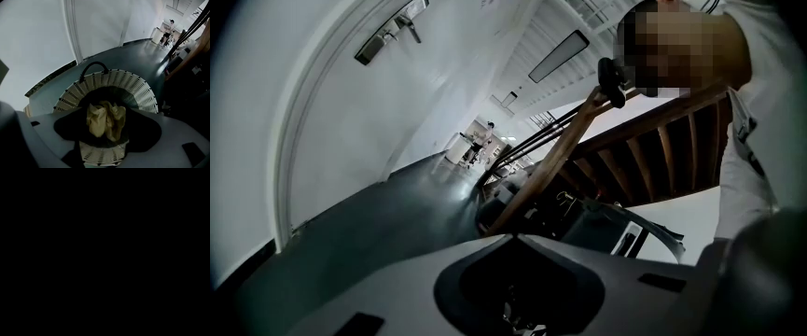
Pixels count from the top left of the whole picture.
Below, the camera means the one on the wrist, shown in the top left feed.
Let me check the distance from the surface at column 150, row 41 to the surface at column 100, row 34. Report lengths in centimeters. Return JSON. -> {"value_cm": 295.4}
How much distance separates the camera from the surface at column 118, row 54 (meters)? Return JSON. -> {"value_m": 1.022}
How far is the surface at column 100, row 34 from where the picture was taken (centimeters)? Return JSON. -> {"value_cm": 70.6}
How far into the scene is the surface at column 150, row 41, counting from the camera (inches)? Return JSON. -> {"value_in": 79.4}
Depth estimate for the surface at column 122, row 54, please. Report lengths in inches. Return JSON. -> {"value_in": 41.0}
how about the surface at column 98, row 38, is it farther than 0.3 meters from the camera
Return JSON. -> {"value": true}
